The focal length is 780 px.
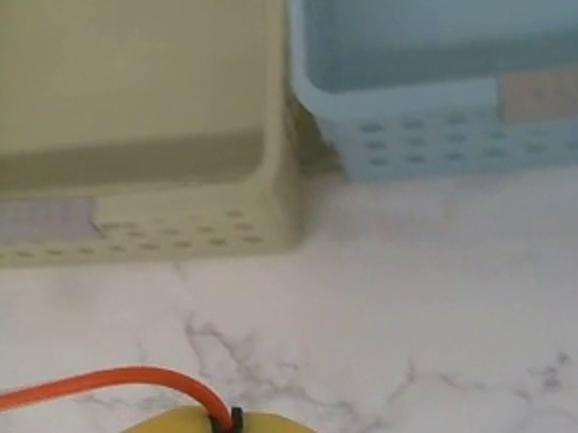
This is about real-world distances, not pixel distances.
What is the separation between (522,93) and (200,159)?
15.7 cm

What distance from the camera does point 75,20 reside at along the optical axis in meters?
0.402

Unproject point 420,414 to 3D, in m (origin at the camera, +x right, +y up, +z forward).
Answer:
(0.047, -0.072, 0.296)

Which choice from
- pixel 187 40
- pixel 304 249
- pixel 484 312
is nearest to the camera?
pixel 484 312

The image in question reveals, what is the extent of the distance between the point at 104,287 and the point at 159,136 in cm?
7.6

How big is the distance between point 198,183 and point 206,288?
49mm

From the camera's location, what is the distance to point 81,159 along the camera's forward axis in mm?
367

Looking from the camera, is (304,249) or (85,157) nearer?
(304,249)

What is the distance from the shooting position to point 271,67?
0.884 ft

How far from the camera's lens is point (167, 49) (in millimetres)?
381

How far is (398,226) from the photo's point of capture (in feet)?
1.067

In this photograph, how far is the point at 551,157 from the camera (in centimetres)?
30.9

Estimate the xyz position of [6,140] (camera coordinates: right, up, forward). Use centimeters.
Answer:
(-14.4, 3.9, 38.1)

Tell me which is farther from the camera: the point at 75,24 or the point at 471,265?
the point at 75,24

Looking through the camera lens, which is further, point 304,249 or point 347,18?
point 347,18

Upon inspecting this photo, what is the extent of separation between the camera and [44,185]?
36.6 centimetres

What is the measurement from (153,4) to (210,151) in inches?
3.84

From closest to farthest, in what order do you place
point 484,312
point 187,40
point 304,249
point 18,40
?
point 484,312, point 304,249, point 187,40, point 18,40

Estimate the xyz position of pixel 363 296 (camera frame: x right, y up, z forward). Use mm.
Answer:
(29, -32, 317)

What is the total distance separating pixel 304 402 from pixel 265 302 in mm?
43

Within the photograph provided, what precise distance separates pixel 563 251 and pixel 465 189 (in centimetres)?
4.4

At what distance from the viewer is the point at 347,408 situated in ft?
0.991

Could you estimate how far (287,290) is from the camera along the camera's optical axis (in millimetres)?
324
